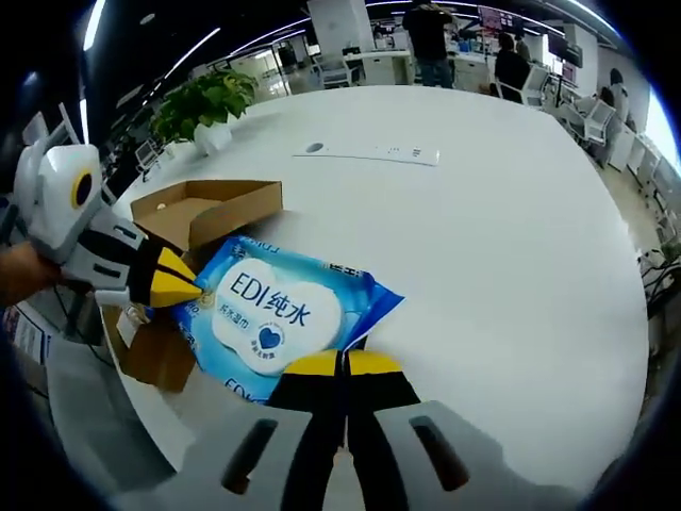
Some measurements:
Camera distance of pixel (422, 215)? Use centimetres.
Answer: 26.2 centimetres
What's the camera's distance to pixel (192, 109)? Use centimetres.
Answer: 45.6 centimetres
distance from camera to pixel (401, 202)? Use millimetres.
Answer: 283 millimetres
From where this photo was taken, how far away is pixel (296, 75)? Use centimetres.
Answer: 406.7 centimetres
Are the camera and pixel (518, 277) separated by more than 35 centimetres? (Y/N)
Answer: N
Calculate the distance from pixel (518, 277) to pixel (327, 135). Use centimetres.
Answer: 46.5 centimetres
